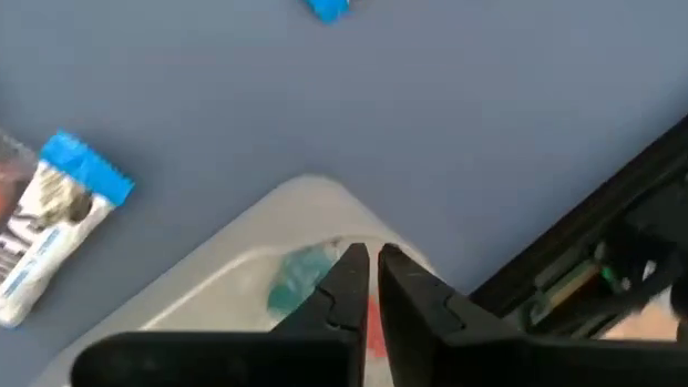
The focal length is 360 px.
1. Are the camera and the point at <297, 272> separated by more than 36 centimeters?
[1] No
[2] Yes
[1] No
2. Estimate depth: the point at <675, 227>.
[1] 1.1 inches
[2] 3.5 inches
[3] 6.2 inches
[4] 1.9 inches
[3] 6.2 inches
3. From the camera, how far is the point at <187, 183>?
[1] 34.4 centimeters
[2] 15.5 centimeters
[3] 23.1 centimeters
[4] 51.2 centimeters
[2] 15.5 centimeters
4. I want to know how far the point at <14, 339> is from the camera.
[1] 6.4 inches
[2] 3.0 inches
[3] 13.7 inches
[1] 6.4 inches
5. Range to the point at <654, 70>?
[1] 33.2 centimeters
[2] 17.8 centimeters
[2] 17.8 centimeters
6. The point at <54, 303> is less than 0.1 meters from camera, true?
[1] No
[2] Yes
[1] No
